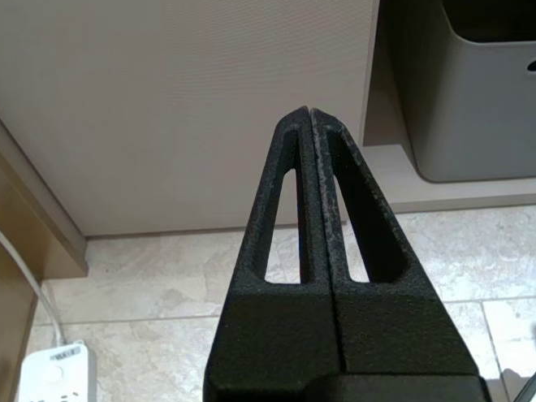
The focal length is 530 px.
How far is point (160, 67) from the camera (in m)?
0.539
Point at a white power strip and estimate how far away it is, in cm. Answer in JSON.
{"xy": [56, 380], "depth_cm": 68.5}
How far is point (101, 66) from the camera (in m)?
0.533
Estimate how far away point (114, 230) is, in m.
0.812
